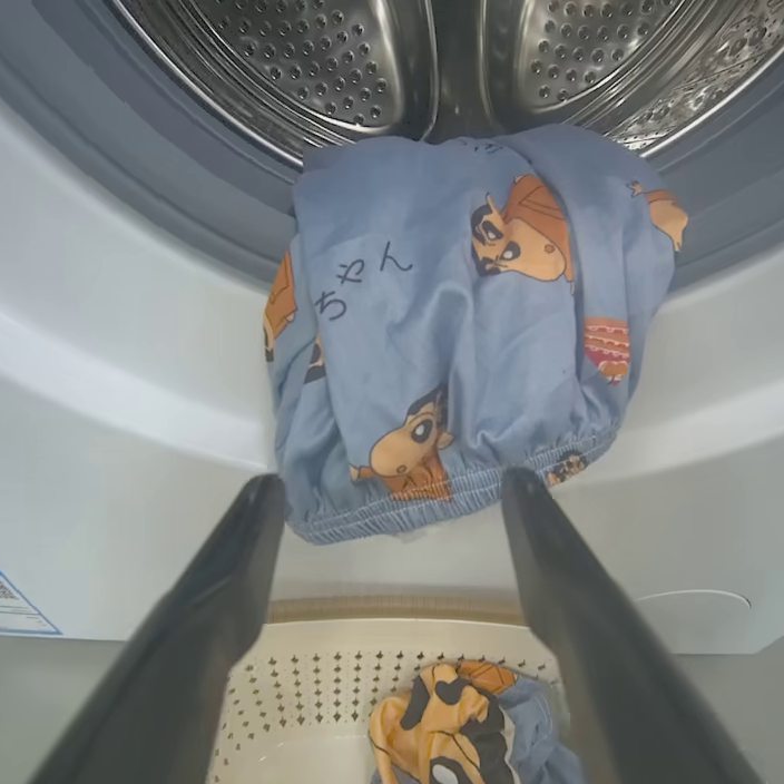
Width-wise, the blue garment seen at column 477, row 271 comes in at 13.0 cm.
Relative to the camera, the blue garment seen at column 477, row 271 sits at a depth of 17.3 cm.
